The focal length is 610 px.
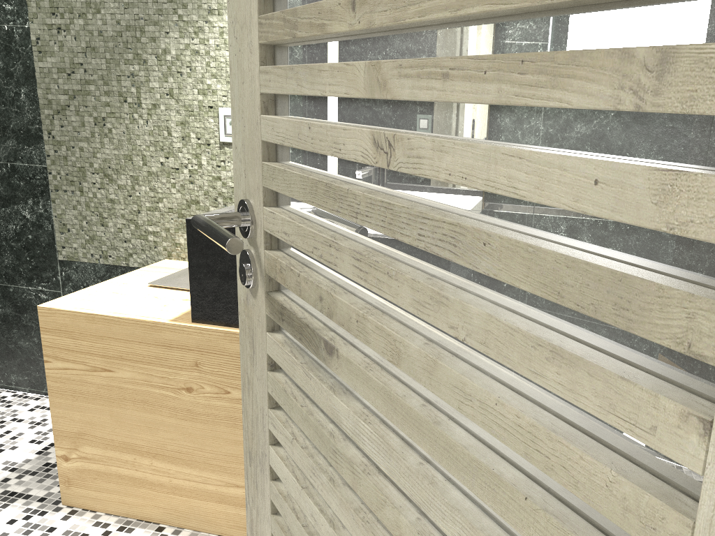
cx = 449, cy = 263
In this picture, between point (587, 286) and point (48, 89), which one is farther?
point (48, 89)

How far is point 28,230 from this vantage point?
2.64 metres

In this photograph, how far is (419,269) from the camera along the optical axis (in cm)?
60

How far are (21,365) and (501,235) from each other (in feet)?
10.3

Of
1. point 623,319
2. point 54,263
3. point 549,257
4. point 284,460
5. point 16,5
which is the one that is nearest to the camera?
point 623,319

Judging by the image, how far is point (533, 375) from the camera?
449 millimetres

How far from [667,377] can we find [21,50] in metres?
2.92

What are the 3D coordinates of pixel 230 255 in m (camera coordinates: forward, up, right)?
(1.78, 0.02, -0.64)

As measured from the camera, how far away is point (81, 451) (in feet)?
6.69

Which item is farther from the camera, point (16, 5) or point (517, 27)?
point (16, 5)

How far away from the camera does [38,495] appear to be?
7.09 feet

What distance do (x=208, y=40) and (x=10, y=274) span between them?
145 centimetres

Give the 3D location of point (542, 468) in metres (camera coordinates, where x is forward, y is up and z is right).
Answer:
(0.45, -0.15, 0.07)

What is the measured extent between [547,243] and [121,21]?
8.12 ft

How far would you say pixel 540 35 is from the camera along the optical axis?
44cm

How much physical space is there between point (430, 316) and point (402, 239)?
0.26 ft

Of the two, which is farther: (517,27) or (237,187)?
(237,187)

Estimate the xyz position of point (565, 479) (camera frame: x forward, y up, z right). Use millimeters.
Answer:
(433, -153, 83)

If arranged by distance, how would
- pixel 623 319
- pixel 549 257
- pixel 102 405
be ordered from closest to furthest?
pixel 623 319
pixel 549 257
pixel 102 405

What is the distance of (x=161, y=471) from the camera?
199 cm

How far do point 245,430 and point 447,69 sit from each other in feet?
2.77

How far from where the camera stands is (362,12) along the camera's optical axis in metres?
0.60

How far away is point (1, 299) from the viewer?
9.05 feet
